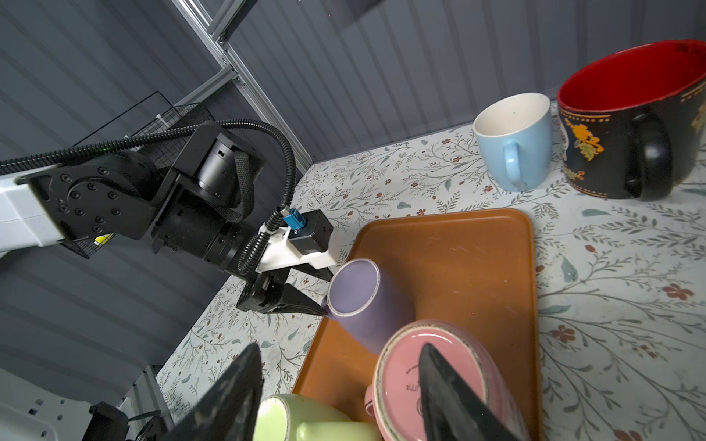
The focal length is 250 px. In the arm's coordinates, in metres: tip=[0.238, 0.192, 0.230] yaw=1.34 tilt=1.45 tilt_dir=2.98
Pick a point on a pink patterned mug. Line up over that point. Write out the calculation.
Pink patterned mug: at (402, 368)
Going straight down, the gripper lands: below the picture
Offset right in the picture ≈ -0.008 m
Offset up in the picture ≈ 0.038 m
Picture right, in the arm's axes = (cos(yaw), sin(yaw)) = (cos(1.34), sin(1.34)) = (0.229, 0.973)
Picture up, in the arm's axes = (-sin(yaw), cos(yaw)) = (-0.973, 0.229)
Move = offset right × picture right + offset up × picture up = -0.008 × (0.229, 0.973) + 0.038 × (-0.973, 0.229) = (-0.039, 0.001) m
Goal = tip + move = (0.238, 0.192) + (-0.039, 0.001) = (0.199, 0.193) m
Length of the move = √((-0.039)² + 0.001²) = 0.039 m
Already lined up (within 0.02 m)? 0.039 ≥ 0.02, so no
